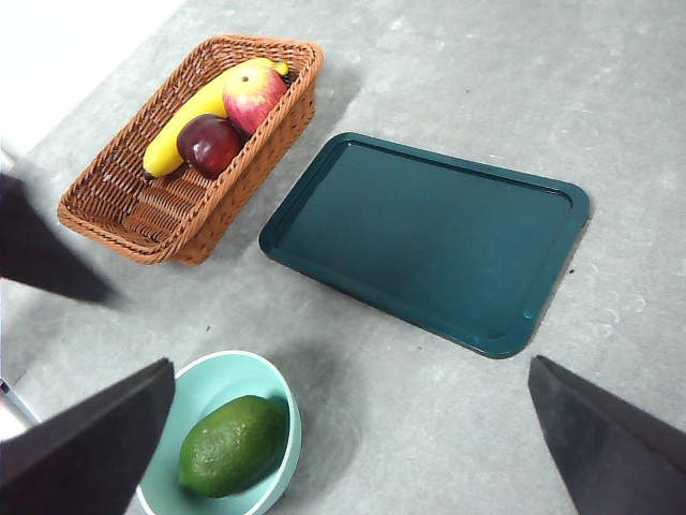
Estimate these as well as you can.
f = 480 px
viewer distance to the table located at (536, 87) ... 472 millimetres
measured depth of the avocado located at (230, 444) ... 331 millimetres
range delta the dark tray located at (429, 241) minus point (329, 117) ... -130 millimetres
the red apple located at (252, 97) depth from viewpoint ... 490 millimetres
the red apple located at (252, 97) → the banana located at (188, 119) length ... 85 millimetres
